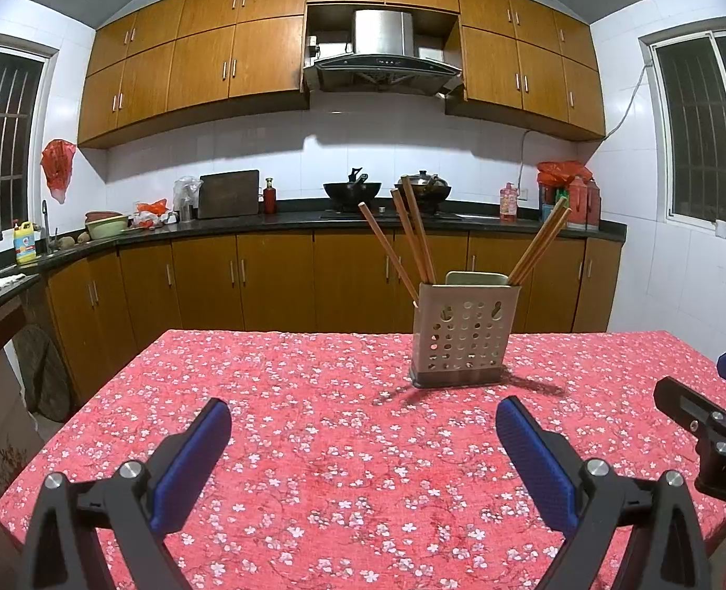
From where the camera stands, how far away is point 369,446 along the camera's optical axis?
30.6 centimetres

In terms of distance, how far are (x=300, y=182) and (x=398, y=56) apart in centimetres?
99.5

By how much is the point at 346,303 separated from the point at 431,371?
1.20 meters

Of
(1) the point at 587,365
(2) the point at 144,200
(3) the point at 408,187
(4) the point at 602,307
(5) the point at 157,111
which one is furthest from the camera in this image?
(2) the point at 144,200

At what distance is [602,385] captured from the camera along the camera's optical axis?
38.7 cm

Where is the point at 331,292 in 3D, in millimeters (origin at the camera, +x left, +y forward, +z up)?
(156, 1573, 13)

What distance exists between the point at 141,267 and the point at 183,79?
1134 mm

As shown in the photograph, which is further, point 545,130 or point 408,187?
point 545,130

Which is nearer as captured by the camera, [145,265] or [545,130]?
[145,265]

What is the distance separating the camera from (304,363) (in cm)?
47.0

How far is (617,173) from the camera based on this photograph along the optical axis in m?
1.55

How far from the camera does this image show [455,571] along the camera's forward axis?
0.16 metres

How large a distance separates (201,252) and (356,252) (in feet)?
2.56

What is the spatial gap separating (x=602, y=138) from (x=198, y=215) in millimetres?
2853

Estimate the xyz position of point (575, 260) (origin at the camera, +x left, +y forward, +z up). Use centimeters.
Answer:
(-125.8, 160.3, 21.8)

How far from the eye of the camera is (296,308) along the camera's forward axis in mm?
1583

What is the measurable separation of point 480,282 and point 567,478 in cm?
39.0

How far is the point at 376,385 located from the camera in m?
0.42

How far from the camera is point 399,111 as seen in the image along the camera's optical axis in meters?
1.85

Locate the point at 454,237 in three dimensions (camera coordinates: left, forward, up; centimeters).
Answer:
(-44.9, 153.4, 28.8)

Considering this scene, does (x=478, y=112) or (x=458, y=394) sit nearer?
(x=458, y=394)

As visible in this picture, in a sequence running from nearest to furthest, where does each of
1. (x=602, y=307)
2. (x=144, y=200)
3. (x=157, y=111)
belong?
(x=157, y=111) → (x=602, y=307) → (x=144, y=200)

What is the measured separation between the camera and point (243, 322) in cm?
158.5
